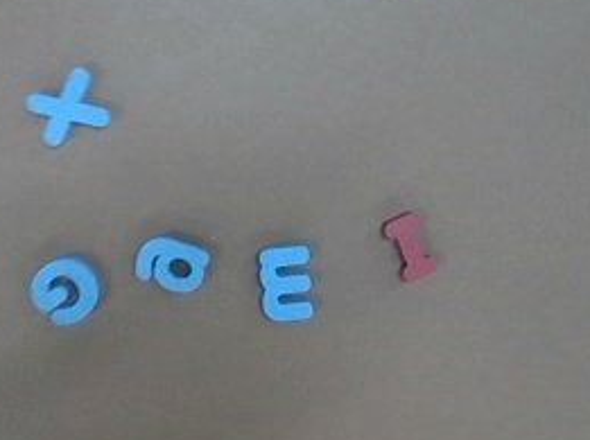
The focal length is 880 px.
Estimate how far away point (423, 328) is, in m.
0.436
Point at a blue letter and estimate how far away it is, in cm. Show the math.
Pixel: (281, 301)
Edge pixels: (282, 247), (288, 321)
Apparent size = sqrt((288 - 282)^2 + (321 - 247)^2) = 74 px
Physical size: about 3.6 cm
Distance from the camera = focal length * physical size / apparent size = 880 * 3.6 / 74 = 42.8 cm
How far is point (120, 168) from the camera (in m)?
0.413
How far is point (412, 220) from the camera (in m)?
0.416
